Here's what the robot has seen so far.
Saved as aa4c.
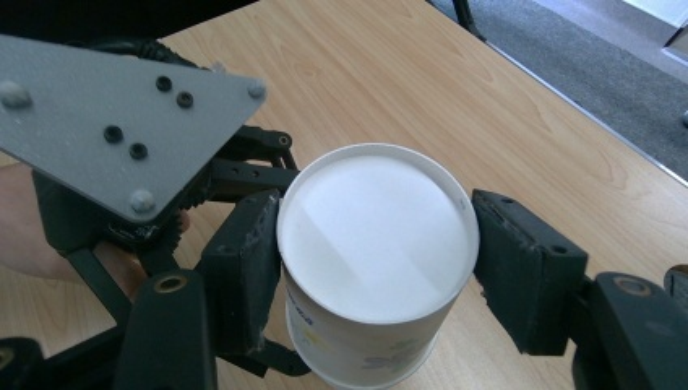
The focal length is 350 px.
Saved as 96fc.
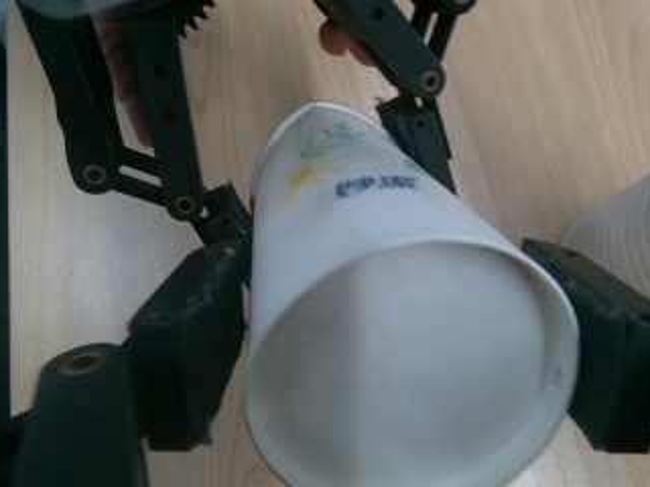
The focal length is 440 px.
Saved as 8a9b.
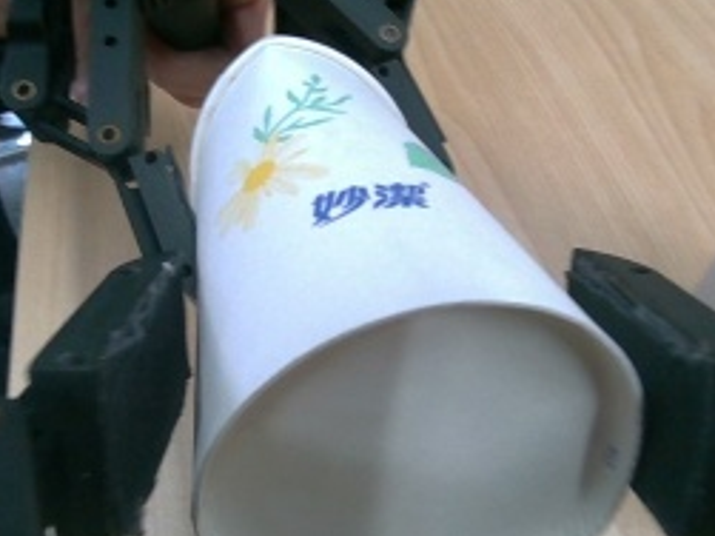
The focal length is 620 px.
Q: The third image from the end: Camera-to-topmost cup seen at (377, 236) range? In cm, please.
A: Approximately 8.6cm
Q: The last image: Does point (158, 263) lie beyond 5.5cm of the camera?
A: Yes
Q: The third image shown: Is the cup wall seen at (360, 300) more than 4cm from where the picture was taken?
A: Yes
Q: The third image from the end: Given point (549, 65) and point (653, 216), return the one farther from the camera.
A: Point (549, 65)
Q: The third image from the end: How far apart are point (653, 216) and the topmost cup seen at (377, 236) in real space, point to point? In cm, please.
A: Approximately 33.8cm
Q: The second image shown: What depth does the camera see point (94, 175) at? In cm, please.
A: Approximately 11.1cm
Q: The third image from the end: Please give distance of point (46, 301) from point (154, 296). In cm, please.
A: Approximately 30.6cm
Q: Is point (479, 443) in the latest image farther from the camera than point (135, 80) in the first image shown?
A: No
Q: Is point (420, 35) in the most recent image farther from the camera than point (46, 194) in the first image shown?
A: Yes
